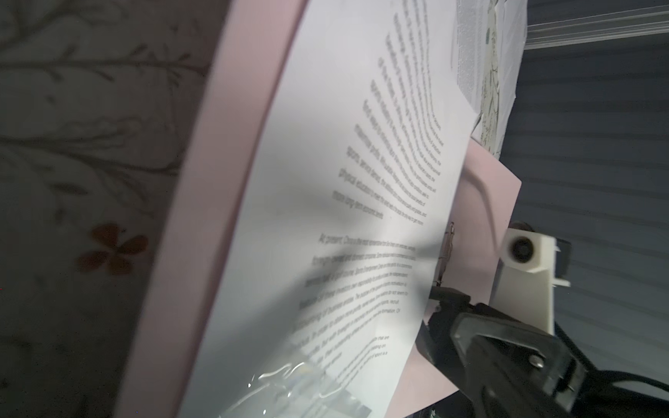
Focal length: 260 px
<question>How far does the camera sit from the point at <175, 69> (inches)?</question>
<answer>2.9</answer>
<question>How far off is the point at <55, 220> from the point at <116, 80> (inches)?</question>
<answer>1.3</answer>
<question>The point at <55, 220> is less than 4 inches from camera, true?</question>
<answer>Yes</answer>
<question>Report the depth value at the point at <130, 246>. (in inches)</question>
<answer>2.9</answer>
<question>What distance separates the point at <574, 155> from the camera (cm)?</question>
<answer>61.3</answer>
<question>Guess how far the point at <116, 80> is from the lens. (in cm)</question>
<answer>6.4</answer>
